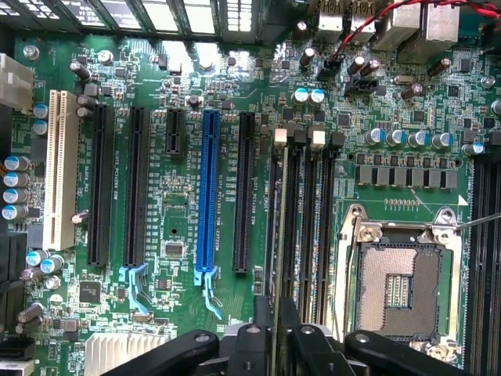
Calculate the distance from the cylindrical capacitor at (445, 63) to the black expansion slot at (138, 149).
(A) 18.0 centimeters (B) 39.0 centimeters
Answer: (A) 18.0 centimeters
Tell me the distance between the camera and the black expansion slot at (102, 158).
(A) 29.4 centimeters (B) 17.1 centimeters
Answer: (B) 17.1 centimeters
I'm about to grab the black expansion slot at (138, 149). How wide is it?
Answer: 1.1 centimeters
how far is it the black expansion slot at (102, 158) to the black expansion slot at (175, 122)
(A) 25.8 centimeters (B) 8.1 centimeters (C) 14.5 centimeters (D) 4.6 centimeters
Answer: (D) 4.6 centimeters
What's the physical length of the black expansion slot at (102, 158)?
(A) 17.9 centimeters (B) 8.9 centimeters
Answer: (B) 8.9 centimeters
